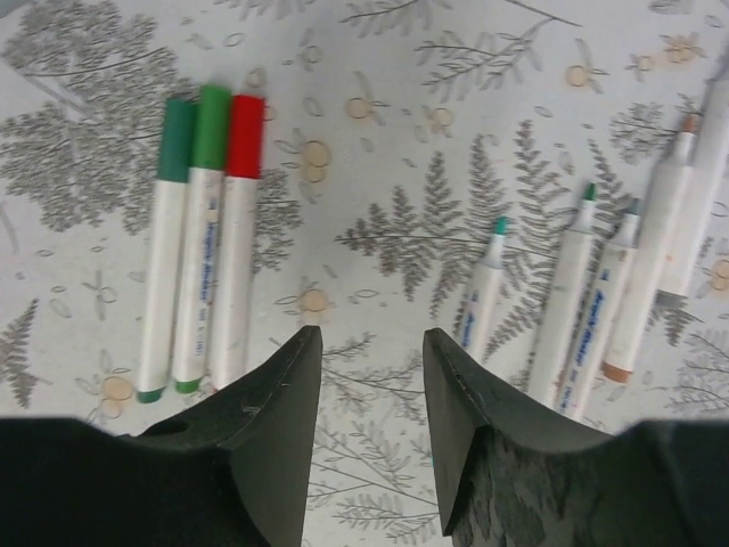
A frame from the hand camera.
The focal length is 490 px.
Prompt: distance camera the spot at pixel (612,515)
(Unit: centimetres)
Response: I'd estimate 3.8 centimetres.

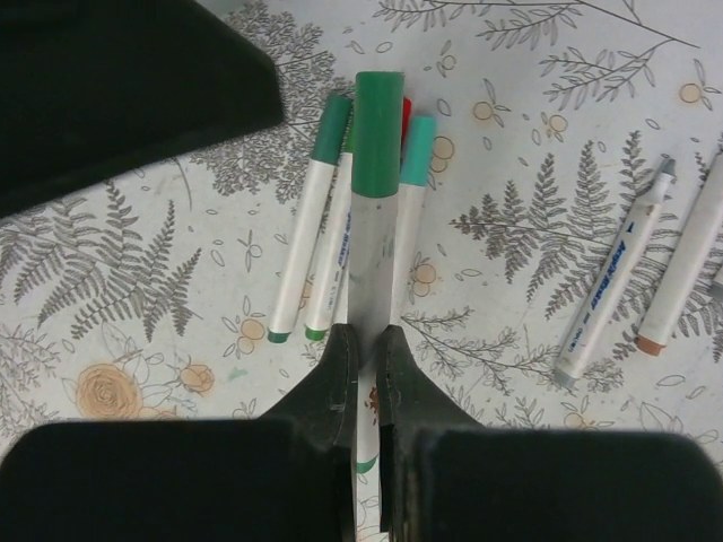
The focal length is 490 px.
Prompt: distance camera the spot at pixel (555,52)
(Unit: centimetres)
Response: I'd estimate 21.1 centimetres.

